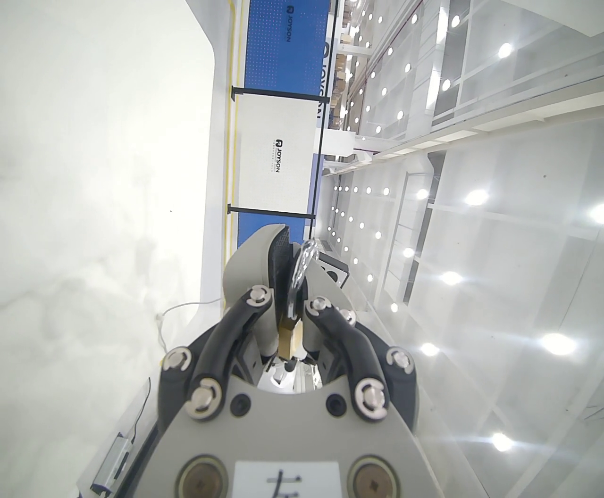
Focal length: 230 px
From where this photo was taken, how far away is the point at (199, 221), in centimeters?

50.2 centimeters, roughly.

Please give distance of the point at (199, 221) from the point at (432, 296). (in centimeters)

Roughly 750.4 centimeters in a straight line.

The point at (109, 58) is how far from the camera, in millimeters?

Approximately 197 millimeters.

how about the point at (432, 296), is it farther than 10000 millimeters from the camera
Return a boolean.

False

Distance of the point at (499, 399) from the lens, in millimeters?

4768 millimeters.

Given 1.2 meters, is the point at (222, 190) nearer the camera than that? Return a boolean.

False

